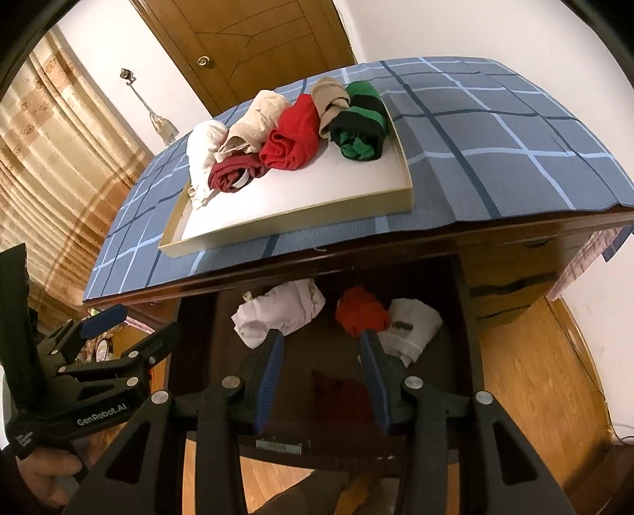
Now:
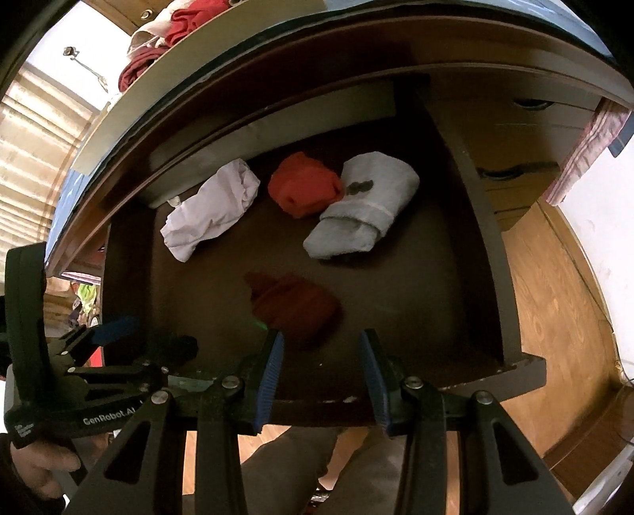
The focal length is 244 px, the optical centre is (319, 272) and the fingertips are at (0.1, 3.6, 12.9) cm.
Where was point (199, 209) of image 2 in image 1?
[271, 310]
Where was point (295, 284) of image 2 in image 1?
[349, 384]
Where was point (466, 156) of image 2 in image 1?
[471, 312]
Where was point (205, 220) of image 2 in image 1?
[276, 320]
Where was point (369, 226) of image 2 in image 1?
[407, 357]
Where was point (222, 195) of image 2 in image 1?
[294, 305]
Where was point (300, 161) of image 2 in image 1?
[361, 297]
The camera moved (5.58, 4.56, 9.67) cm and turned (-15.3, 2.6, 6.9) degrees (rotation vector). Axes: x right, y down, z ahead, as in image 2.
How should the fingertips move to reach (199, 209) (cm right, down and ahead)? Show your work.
In image 1: (271, 310)
Lens distortion: too large to triangulate
Estimated depth ≈ 25.3 cm
Right of the camera ≈ -13.9 cm
Down from the camera ≈ -7.3 cm
Offset = (right, down, depth) − fingertips = (-13.9, -7.3, 25.3) − (0.1, 3.6, 12.9) = (-14.0, -10.9, 12.4) cm
If I closed now, would that point be between the fingertips? no
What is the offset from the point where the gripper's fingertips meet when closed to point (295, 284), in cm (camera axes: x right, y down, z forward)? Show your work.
In image 1: (349, 384)
Lens distortion: too large to triangulate
Estimated depth ≈ 19.4 cm
Right of the camera = (x − centre x) × depth ÷ focal length = (295 − 319) × 19.4 ÷ 244 = -1.9 cm
Down from the camera = (y − centre y) × depth ÷ focal length = (284 − 272) × 19.4 ÷ 244 = 1.0 cm
Offset = (right, down, depth) − fingertips = (-1.9, 1.0, 19.4) − (0.1, 3.6, 12.9) = (-2.0, -2.6, 6.5) cm
If I closed now, would that point be between the fingertips? no
